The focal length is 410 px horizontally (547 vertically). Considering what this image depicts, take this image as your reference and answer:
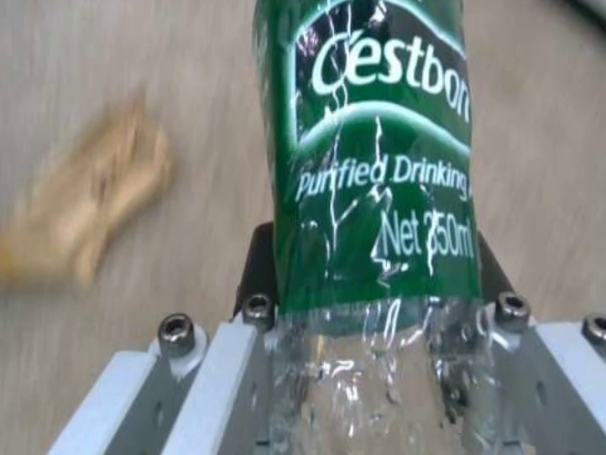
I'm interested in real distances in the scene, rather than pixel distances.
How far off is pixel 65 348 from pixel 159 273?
0.091 m

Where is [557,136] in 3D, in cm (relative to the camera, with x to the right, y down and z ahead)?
(42.2, -11.3, 65.1)

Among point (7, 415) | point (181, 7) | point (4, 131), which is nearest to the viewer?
point (7, 415)

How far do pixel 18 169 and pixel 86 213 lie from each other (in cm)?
9.4

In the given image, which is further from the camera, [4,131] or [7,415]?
[4,131]

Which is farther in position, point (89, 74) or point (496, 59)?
point (496, 59)

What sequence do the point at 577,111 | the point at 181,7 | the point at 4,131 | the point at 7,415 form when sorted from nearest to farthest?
the point at 7,415 < the point at 4,131 < the point at 181,7 < the point at 577,111

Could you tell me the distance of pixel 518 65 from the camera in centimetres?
71.1

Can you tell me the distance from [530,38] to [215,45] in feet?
1.965

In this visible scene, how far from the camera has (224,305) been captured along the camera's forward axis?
40.9 centimetres

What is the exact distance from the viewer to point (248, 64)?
55.7 cm

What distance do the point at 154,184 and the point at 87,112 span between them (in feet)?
0.362

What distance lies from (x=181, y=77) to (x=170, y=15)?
8.8cm

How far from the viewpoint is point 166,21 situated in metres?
0.556

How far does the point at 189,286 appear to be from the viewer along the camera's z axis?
1.343 ft

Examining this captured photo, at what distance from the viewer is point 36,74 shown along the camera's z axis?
0.474 metres

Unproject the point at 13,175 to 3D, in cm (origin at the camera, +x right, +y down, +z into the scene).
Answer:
(-28.5, -3.8, 41.8)

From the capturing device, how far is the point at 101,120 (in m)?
0.399

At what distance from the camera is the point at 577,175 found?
620 millimetres

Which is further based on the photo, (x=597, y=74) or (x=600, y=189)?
(x=597, y=74)

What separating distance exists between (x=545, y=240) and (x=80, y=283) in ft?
1.842

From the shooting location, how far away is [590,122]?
68.9 centimetres

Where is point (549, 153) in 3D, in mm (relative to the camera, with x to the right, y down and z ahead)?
(392, -88, 626)
